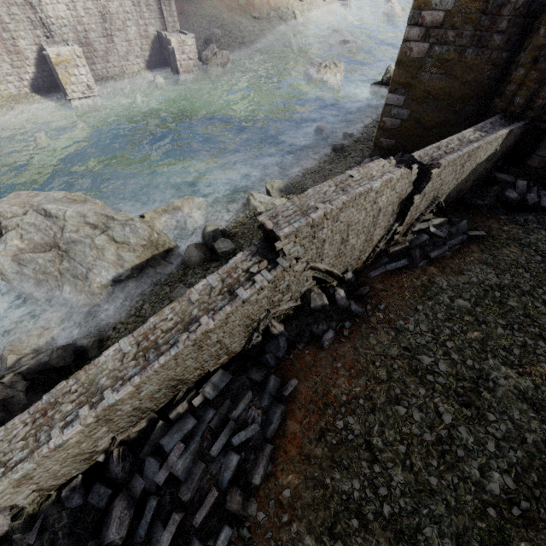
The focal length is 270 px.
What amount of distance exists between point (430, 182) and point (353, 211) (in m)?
2.68

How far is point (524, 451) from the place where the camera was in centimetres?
533

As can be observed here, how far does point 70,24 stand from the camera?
2138cm

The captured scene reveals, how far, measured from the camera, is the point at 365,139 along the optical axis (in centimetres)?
1599

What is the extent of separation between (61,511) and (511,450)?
866 cm

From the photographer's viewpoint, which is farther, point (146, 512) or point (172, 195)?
point (172, 195)

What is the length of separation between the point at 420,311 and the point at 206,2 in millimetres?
41696

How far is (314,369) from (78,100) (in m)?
27.8

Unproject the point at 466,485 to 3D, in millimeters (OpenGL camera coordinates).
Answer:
(3572, -3919, -5047)

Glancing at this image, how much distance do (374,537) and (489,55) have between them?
46.5 ft

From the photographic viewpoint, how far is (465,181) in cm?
899

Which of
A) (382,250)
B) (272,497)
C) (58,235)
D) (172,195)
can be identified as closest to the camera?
(272,497)

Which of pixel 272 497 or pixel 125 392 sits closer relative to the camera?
pixel 125 392

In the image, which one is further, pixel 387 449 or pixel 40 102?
pixel 40 102

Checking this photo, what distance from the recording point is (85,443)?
16.2 feet

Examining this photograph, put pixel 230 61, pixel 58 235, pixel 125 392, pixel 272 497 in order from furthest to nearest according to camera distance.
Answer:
pixel 230 61, pixel 58 235, pixel 272 497, pixel 125 392

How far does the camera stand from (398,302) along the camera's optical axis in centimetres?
747

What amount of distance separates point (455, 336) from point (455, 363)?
0.74 m

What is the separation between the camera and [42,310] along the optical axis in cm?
1088

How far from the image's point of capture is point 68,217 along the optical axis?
10.2 metres

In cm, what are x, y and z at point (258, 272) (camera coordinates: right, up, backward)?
(-30, 1, -580)

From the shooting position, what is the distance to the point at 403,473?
5176mm

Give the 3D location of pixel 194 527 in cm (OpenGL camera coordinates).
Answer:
(-141, -458, -491)
